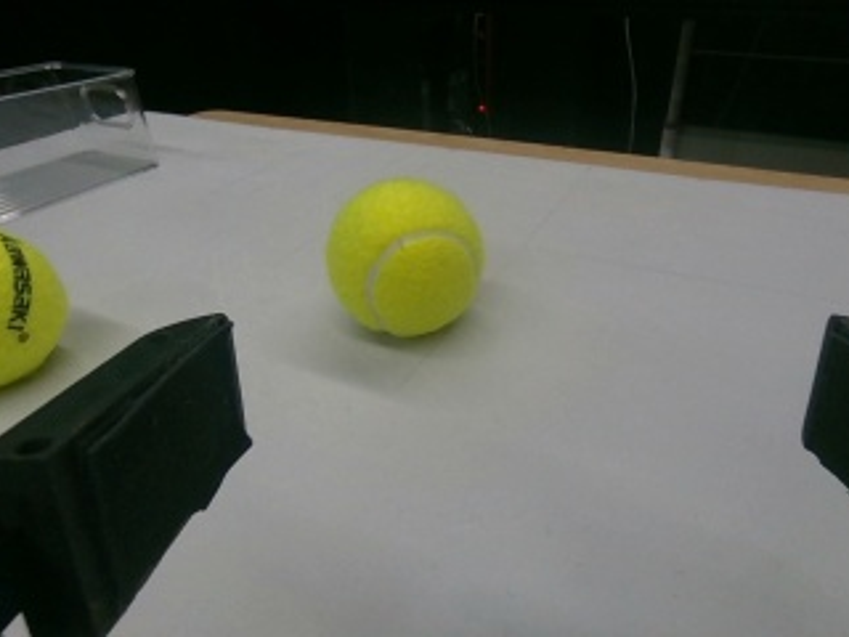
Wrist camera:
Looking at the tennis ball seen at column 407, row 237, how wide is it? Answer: 6.2 cm.
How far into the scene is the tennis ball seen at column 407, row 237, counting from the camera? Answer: 21.9 cm.
